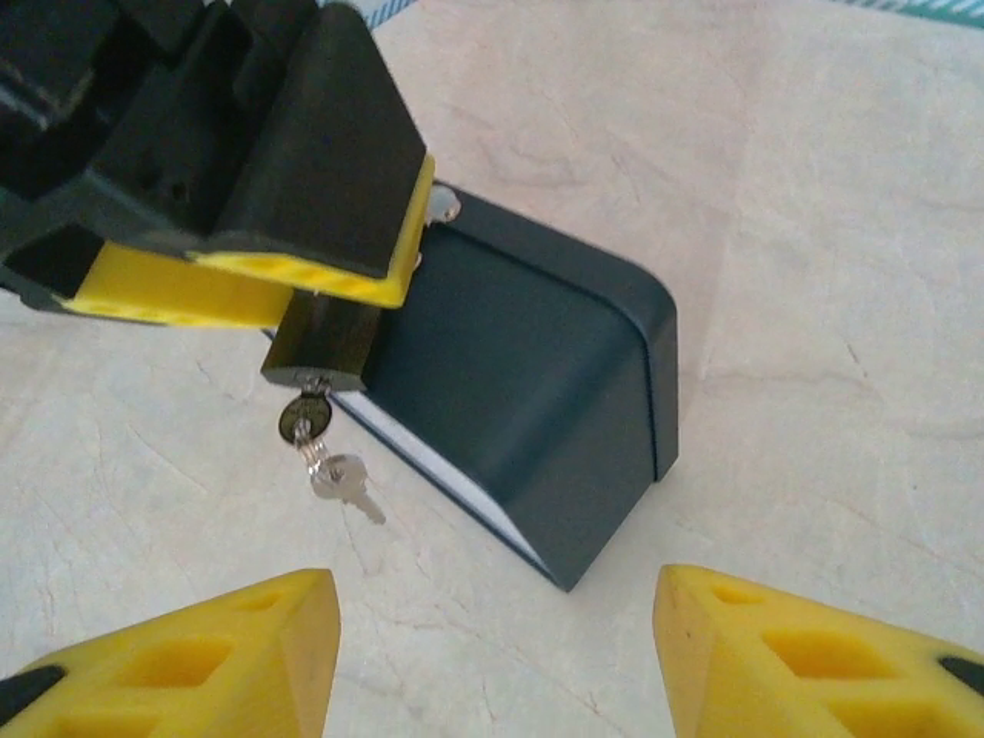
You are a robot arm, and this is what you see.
Q1. The gripper should back off from the key at (305, 420); which way should it move sideways?
A1. Right

Q2. To reach the key at (305, 420), does the dark box at (523, 386) need to go left or right, judging by the image?
A2. Left

Q3. gripper goes 6 cm forward, fingertips short of the key at (305, 420)?
A3. Yes

Q4. Would the fingertips overshoot the dark box at (523, 386) if the gripper advanced 10 cm?
A4. Yes

